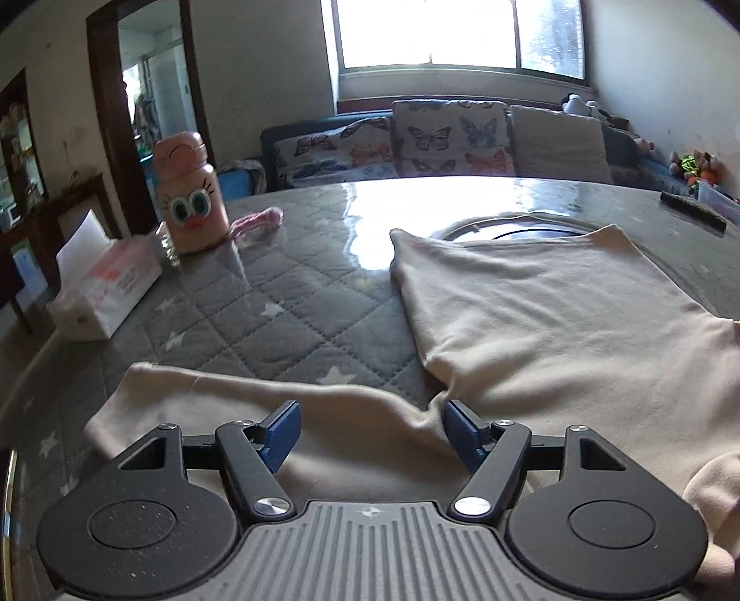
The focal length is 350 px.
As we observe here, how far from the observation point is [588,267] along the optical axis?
0.289 m

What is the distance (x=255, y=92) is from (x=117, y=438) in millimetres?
2071

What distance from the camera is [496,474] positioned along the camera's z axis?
0.233 ft

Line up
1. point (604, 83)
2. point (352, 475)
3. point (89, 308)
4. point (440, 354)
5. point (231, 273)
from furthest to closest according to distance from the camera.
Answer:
point (604, 83) > point (231, 273) > point (89, 308) > point (440, 354) > point (352, 475)

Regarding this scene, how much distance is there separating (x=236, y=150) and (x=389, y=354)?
6.781 feet

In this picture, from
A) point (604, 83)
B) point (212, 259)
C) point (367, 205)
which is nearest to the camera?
point (212, 259)

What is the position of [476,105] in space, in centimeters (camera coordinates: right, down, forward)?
(54.4, -115.1, 147.9)

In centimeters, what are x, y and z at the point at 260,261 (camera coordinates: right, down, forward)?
(-11.9, -6.7, 34.7)

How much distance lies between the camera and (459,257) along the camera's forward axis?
0.306m

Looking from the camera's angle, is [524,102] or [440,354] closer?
[440,354]

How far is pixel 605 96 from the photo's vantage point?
1.832 metres

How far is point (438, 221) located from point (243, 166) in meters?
1.477

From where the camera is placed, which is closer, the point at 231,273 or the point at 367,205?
the point at 231,273

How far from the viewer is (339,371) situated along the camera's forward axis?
0.212 meters

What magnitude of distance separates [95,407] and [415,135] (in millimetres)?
1769

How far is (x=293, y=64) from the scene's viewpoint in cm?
149.4

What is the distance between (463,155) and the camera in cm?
156.5

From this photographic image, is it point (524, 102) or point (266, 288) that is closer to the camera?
point (266, 288)

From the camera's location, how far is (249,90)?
1.562 m

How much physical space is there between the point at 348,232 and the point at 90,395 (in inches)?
12.38

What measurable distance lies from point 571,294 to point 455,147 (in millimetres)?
1590

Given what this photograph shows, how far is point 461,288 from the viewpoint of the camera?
271 millimetres

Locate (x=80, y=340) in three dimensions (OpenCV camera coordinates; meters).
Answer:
(-0.306, 0.017, 0.262)
